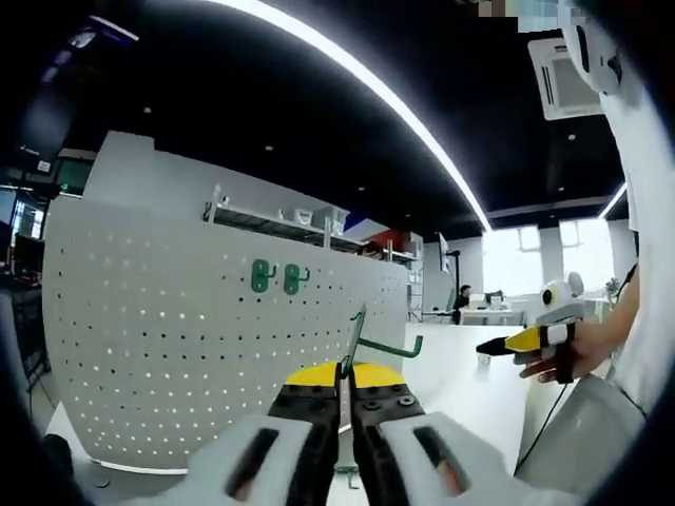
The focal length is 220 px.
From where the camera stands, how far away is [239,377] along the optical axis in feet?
0.806

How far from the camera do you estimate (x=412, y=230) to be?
207.39 inches

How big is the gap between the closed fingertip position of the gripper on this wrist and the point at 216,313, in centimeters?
18.9

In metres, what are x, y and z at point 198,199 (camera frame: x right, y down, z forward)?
(-1.760, -0.714, 2.299)

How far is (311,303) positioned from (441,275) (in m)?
5.500

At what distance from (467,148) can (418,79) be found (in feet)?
4.421

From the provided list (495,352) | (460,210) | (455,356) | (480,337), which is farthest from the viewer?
(460,210)

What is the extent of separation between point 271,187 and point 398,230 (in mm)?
3266

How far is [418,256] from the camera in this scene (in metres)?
5.221

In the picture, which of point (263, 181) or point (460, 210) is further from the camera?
point (460, 210)

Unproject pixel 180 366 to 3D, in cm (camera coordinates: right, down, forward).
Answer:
(-19.2, 13.1, 19.3)

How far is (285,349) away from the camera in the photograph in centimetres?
30.1

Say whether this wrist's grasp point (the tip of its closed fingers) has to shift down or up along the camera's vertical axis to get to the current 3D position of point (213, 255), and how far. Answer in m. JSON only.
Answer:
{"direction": "up", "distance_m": 0.053}

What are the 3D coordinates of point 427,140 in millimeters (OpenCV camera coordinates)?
(937, -1257, 2039)

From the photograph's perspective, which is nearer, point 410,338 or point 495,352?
point 495,352

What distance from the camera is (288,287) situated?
315 mm

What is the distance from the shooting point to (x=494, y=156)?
2448mm

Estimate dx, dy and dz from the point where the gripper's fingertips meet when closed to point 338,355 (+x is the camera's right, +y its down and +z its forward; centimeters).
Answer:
(-0.2, 12.6, 24.8)

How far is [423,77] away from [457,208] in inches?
126.76

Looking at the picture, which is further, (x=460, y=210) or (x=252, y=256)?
(x=460, y=210)

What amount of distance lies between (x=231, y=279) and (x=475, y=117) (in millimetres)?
2818

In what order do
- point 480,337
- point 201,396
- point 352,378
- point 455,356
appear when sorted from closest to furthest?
point 352,378 < point 201,396 < point 455,356 < point 480,337

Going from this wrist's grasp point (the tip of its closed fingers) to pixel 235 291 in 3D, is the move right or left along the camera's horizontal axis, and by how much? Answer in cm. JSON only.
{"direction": "left", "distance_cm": 13.1}

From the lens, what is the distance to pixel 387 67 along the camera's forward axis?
4.656ft

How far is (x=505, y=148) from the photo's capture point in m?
2.204

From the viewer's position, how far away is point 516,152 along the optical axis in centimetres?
222.0

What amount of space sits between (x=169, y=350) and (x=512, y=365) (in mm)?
1033
